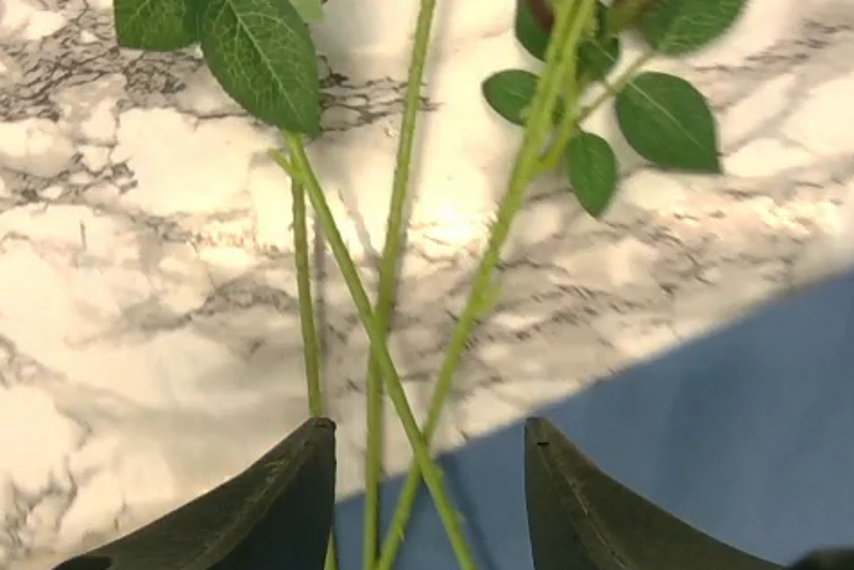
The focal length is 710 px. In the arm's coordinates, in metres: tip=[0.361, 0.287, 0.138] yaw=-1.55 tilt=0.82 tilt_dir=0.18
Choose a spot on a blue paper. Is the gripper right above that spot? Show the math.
Blue paper: at (851, 414)
Going straight down, the gripper lands at: (491, 374)
Error right in the picture ≈ 0.128 m
Error up in the picture ≈ -0.014 m
Picture right, in the arm's axes = (cos(yaw), sin(yaw)) = (cos(-1.55), sin(-1.55)) = (0.021, -1.000)
Picture up, in the arm's axes = (-sin(yaw), cos(yaw)) = (1.000, 0.021)
Move = error right × picture right + error up × picture up = 0.128 × (0.021, -1.000) + (-0.014) × (1.000, 0.021) = (-0.011, -0.128) m
Goal = tip + move = (0.361, 0.287) + (-0.011, -0.128) = (0.350, 0.159) m
Distance to move = √((-0.011)² + (-0.128)²) = 0.128 m
Lined up (within 0.02 m)? 0.128 ≥ 0.02, so no
